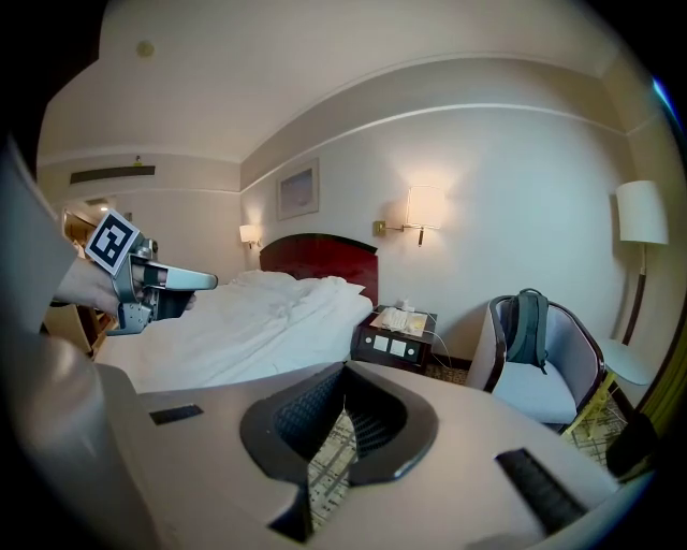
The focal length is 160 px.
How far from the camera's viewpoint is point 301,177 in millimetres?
1750

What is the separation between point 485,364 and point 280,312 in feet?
4.058

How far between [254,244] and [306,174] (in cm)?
154.1

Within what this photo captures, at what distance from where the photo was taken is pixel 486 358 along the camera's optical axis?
63.1 cm

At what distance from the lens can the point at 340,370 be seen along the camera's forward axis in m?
0.093

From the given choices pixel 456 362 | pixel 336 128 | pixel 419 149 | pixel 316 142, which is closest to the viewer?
pixel 419 149

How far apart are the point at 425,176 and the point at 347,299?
3.782ft

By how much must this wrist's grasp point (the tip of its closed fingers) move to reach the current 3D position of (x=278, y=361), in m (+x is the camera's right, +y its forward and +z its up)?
(-0.276, 0.532, -0.305)

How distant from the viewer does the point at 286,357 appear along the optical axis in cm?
67.0

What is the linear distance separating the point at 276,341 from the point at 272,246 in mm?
1894

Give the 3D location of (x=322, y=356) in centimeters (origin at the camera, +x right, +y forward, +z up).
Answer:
(-11.1, 81.5, -40.9)

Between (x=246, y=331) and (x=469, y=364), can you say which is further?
(x=469, y=364)

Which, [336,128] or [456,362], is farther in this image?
[336,128]

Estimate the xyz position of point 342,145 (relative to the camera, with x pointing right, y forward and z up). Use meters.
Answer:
(-0.005, 1.379, 1.357)

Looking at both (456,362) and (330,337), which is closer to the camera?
(330,337)

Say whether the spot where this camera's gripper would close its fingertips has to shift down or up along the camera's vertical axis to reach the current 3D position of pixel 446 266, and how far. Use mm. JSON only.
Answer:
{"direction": "up", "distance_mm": 147}

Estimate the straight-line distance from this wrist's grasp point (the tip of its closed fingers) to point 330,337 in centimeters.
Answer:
83.9

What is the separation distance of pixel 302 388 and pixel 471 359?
1652mm

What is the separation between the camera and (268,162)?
6.805 ft

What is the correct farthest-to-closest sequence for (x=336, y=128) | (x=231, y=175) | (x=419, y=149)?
(x=231, y=175) > (x=336, y=128) > (x=419, y=149)

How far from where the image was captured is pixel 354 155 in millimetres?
1339

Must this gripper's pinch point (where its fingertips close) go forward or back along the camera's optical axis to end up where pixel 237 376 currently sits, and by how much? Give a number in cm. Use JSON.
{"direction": "forward", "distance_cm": 39.6}

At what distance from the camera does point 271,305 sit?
3.826 feet

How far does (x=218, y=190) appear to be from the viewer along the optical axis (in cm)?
233.8

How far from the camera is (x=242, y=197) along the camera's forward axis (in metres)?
2.681

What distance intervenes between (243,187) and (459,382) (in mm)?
4221

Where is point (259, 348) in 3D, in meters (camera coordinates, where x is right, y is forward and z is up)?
(-0.386, 0.666, -0.318)
